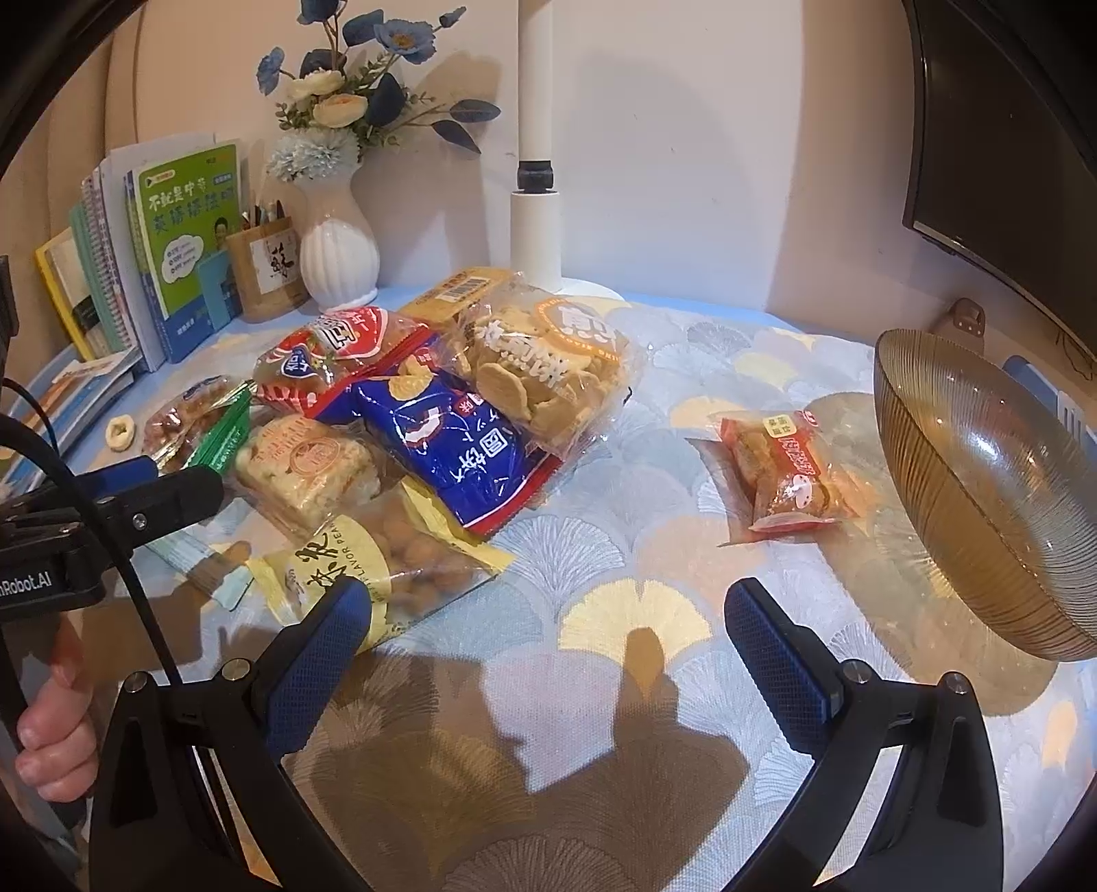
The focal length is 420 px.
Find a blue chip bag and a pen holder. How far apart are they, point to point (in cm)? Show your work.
Blue chip bag: at (485, 468), depth: about 17.6 cm
Pen holder: at (264, 252), depth: about 37.6 cm
Difference in the image plane: about 39.6 cm
Depth difference = 37.6 - 17.6 = 20.0 cm
Distance = sqrt(difference in the image plane^2 + depth difference^2) = sqrt(39.6^2 + 20.0^2) = 44.4 cm
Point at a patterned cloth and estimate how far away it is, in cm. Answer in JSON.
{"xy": [573, 729], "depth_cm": 11.7}
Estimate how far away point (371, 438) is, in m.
0.174
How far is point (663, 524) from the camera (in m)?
0.183
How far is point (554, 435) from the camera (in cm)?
17.4
